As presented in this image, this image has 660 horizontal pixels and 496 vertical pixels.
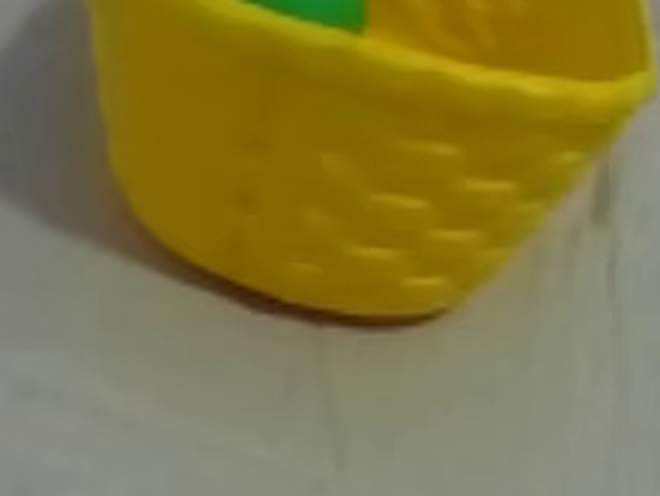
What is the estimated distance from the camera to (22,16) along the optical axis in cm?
52.9

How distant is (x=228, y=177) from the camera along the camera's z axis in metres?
0.381

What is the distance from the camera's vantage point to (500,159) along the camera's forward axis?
0.364 m

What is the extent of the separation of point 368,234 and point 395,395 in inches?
2.33

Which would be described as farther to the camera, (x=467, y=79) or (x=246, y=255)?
(x=246, y=255)

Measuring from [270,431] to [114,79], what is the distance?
0.128m

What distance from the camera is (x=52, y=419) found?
361mm

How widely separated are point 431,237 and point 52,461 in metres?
0.145

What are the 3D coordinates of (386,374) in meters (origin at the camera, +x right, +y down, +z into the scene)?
(0.020, 0.045, 0.411)

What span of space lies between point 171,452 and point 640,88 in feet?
0.621

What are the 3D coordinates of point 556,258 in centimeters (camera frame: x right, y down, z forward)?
(9.6, 0.4, 48.5)

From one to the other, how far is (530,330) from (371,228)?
9.7 cm

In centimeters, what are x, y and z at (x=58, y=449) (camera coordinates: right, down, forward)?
(-8.6, 6.2, 35.2)

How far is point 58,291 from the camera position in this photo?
404mm

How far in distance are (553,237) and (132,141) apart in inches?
7.75

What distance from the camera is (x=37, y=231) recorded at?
1.391 feet

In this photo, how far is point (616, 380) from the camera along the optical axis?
43.3 cm

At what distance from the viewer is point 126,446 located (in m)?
0.359

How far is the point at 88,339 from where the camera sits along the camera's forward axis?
39.0 cm

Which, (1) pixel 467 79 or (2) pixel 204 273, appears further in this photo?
(2) pixel 204 273
